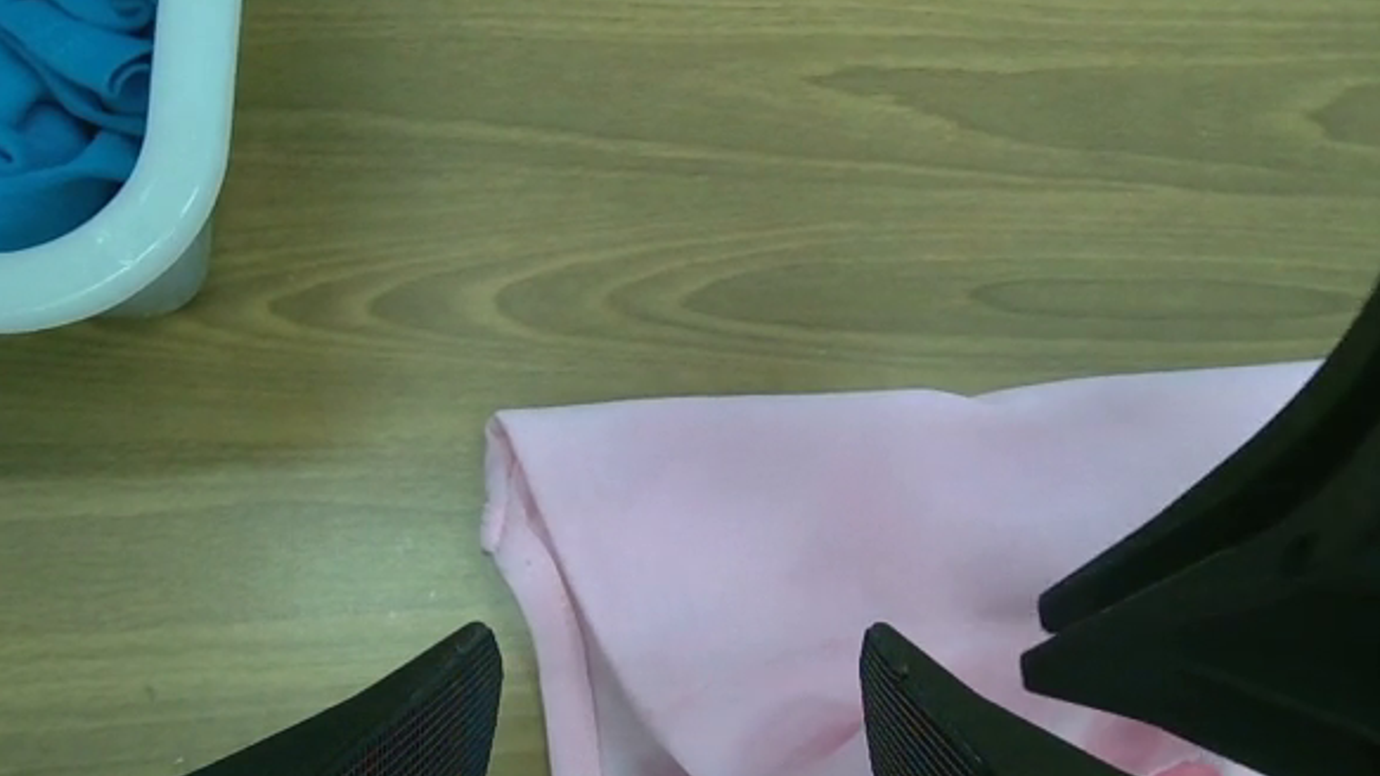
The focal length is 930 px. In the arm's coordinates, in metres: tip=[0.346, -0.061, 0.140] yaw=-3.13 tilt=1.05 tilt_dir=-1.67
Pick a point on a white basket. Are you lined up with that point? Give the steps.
White basket: pixel (136, 259)
Where the gripper would land if lowered straight down: (621, 662)
Gap right in the picture ≈ -0.092 m
Gap up in the picture ≈ 0.066 m
Picture right, in the arm's axes = (cos(yaw), sin(yaw)) = (cos(-3.13), sin(-3.13)) = (-1.000, -0.012)
Picture up, in the arm's axes = (-sin(yaw), cos(yaw)) = (0.012, -1.000)
Move = gap right × picture right + gap up × picture up = -0.092 × (-1.000, -0.012) + 0.066 × (0.012, -1.000) = (0.093, -0.065) m
Target = tip + move = (0.346, -0.061) + (0.093, -0.065) = (0.439, -0.126) m
Distance to move = √(0.093² + (-0.065)²) = 0.113 m
Lined up (within 0.02 m)? 0.113 ≥ 0.02, so no
